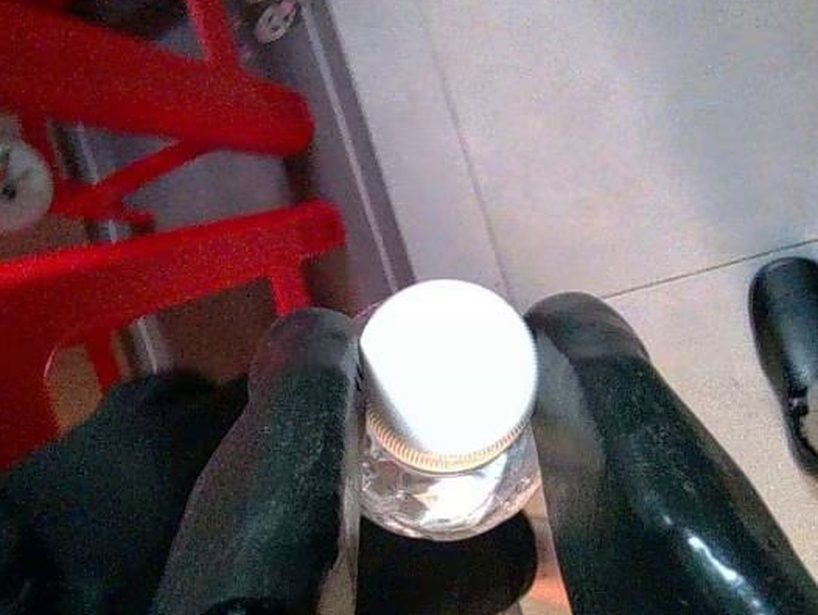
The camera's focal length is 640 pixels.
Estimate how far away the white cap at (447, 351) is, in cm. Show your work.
True span ≈ 2.7 cm
Opposite edges: (441, 280), (458, 471)
Span in the image = √((458 − 441)² + (471 − 280)²) = 192 px
Depth = focal length × true span ÷ span in the image = 640 × 2.7 ÷ 192 = 9.0 cm
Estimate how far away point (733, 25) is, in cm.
57.0
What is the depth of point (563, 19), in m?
0.636
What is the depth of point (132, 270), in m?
0.495
